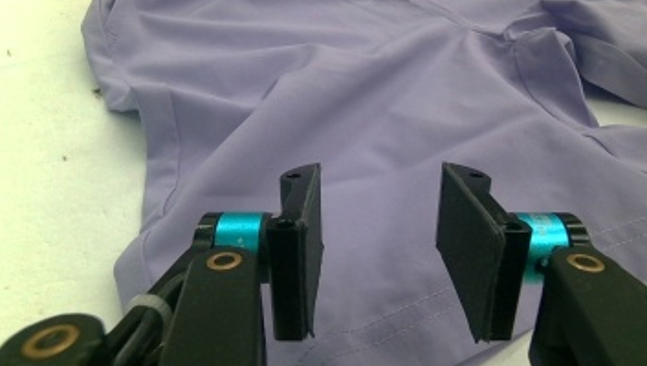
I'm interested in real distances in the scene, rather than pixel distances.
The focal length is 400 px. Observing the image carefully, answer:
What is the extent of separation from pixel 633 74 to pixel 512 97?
3.42 inches

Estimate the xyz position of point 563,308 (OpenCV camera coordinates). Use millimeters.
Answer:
(39, 20, 62)

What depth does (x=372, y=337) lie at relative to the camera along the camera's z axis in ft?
0.41

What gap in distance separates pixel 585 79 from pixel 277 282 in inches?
9.72

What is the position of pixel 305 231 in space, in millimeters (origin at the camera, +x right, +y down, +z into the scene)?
(-4, 10, 80)

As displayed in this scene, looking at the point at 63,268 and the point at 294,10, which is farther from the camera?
the point at 294,10

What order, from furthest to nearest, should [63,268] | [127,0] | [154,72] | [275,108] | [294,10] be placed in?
[294,10], [127,0], [154,72], [275,108], [63,268]

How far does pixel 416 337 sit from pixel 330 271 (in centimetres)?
3.6

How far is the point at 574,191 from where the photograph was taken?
0.541 ft

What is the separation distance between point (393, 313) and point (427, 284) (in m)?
0.02

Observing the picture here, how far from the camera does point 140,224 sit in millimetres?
148

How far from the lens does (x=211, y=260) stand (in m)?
0.07

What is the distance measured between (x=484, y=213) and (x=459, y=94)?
139 mm

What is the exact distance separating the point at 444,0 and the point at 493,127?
143mm

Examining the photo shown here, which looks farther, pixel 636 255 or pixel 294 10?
pixel 294 10

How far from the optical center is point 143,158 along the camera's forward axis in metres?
0.17

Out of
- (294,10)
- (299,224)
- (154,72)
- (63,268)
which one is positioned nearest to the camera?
(299,224)

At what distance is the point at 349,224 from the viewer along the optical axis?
0.502 ft

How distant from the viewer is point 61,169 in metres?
0.16

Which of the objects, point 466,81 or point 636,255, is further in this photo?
point 466,81

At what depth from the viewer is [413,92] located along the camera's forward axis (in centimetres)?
20.3

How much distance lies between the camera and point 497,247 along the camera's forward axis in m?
0.07

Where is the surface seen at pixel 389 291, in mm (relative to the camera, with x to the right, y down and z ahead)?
(23, 38, 135)
